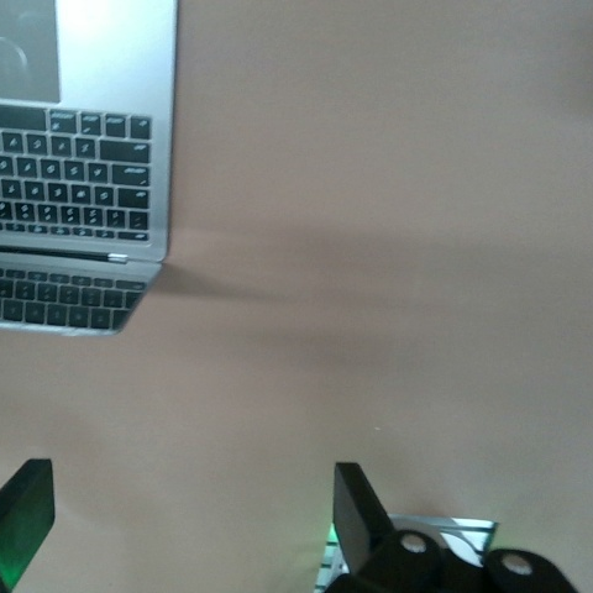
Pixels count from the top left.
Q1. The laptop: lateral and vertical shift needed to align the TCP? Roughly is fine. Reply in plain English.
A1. 17 cm left and 17 cm up in the gripper's own frame.

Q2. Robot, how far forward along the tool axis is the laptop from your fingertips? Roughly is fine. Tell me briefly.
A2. Still 23 cm.

